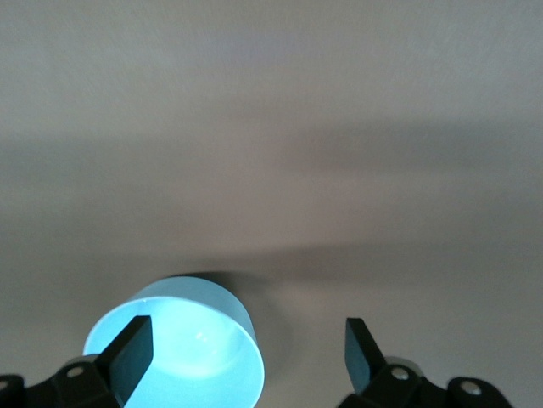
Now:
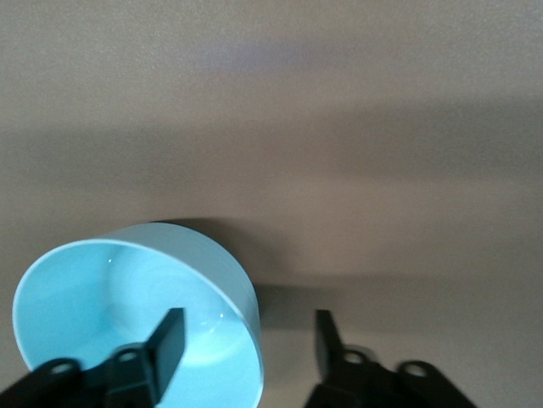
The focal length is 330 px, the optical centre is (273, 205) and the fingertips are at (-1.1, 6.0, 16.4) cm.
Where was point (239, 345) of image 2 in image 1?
[241, 355]
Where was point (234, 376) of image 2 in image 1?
[238, 380]
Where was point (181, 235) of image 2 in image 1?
[191, 282]
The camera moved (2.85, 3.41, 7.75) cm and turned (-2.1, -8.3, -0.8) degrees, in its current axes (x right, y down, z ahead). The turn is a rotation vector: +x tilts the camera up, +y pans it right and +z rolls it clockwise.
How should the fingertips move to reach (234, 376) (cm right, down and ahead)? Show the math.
Match in image 1: (238, 380)
Lens distortion: small
With the camera's turn undone = (238, 380) rotated by (2.1, 8.3, 0.8) degrees = (284, 364)
Parallax in x = 284 - 234 = 50 px
Pixels from centre = 284 - 273 = 11 px
Depth = (focal length * move right - pixels from centre * move ahead) / parallax = (330 * 2.85 - 11 * 7.75) / 50 = (940.5 - 85.25) / 50 = 855.25 / 50 = 17.1 cm
Right of the camera = (x - centre x) * depth / focal length = (234 - 273) * 17.1 / 330 = -2.0 cm
Down from the camera = (y - centre y) * depth / focal length = (376 - 205) * 17.1 / 330 = 8.9 cm
Offset = (right, down, depth) - fingertips = (-2.0, 8.9, 17.1) - (-1.1, 6.0, 16.4) = (-0.9, 2.9, 0.7) cm
Would closing now pinch that exact spot? no
